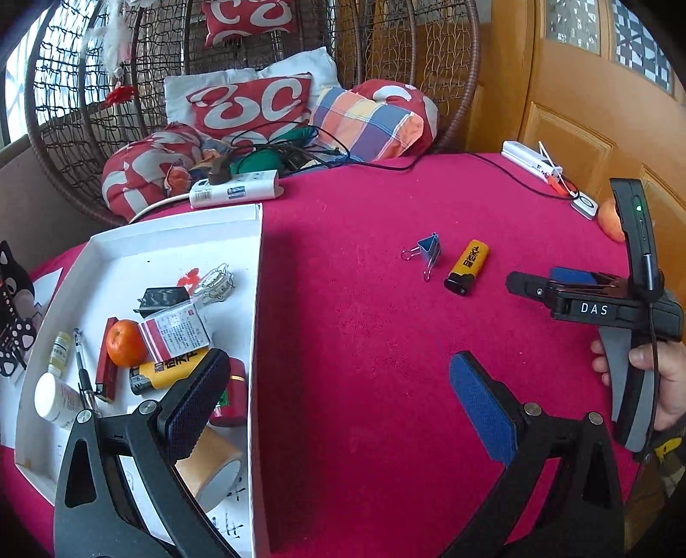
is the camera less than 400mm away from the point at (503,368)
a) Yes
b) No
a
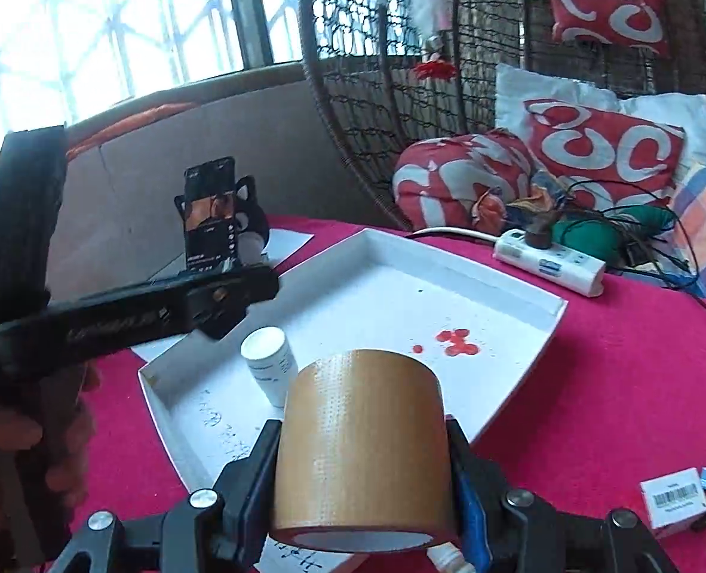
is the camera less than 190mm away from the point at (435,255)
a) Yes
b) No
b
